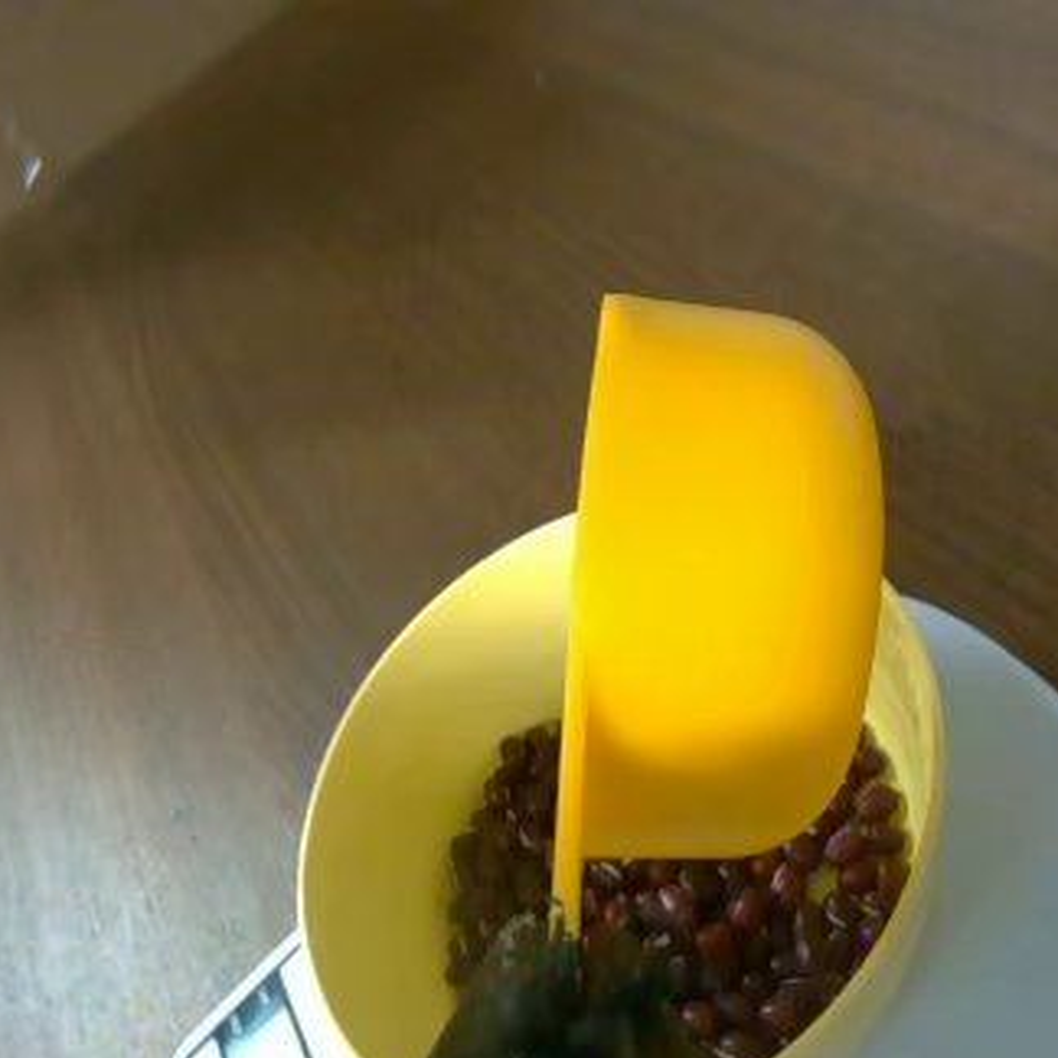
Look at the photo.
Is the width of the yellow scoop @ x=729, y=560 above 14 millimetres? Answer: yes
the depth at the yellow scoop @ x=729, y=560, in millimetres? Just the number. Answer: 95
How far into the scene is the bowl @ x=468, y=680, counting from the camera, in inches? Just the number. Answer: 9.0
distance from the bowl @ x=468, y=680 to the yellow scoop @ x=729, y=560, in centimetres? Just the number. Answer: 13.9
